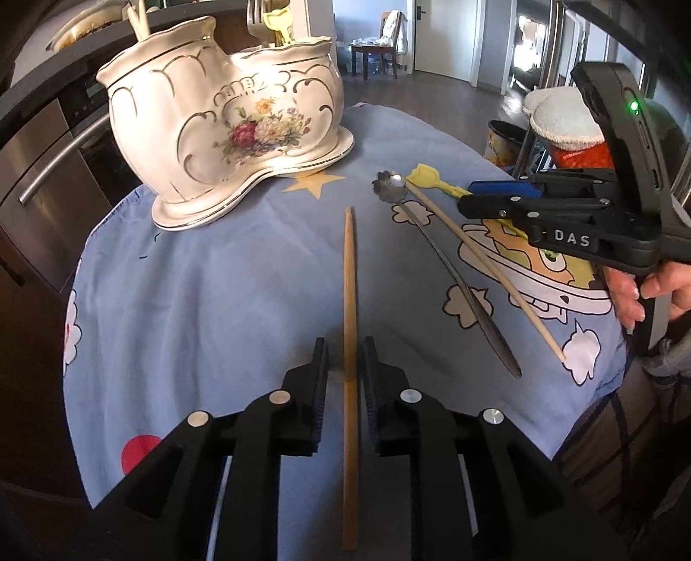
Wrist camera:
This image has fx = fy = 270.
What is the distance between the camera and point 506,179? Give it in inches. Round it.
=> 8 inches.
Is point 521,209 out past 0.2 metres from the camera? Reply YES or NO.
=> NO.
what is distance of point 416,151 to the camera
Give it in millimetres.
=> 237 millimetres.
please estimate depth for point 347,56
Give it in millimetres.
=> 2257 millimetres.
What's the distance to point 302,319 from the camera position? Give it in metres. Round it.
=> 0.14 metres.
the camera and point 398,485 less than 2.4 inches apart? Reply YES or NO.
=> NO.
